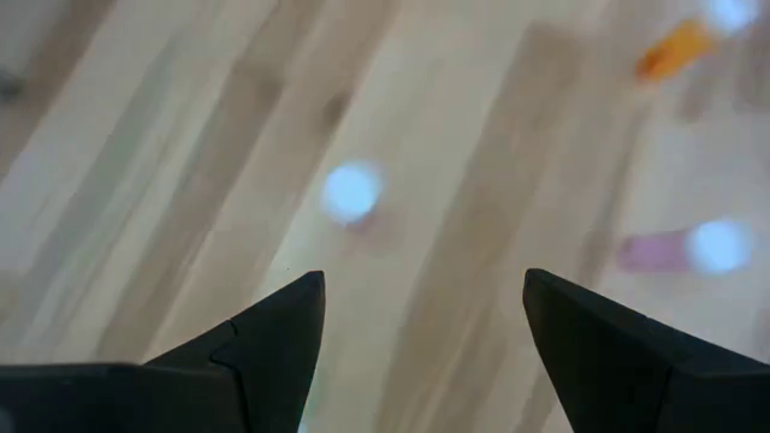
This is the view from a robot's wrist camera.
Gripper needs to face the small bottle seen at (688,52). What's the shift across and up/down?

Before approaching the small bottle seen at (688,52), the arm must first move 171 mm right and 71 mm up.

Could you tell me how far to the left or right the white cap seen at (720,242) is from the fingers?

Measured left/right from the fingertips, the white cap seen at (720,242) sits 153 mm right.

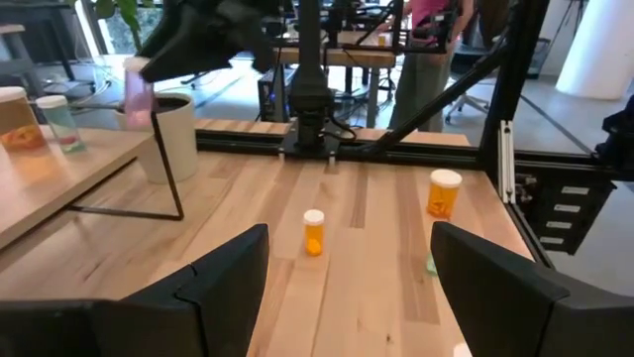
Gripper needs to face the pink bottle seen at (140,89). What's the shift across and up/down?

Before approaching the pink bottle seen at (140,89), the arm must first move 179 mm left and 34 mm up.

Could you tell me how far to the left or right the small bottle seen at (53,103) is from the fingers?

Measured left/right from the fingertips, the small bottle seen at (53,103) sits 308 mm left.

